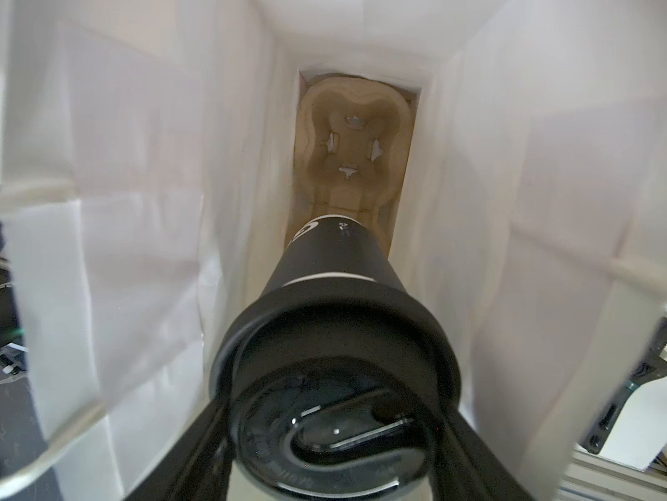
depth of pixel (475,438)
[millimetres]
approx. 72 millimetres
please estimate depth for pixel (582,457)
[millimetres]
approx. 395 millimetres
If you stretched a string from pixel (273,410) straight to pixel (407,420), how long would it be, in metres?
approx. 0.037 metres
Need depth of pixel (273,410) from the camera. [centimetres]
approx. 7.9 centimetres
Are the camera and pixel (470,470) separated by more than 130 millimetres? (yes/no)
no
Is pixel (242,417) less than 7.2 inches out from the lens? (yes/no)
yes
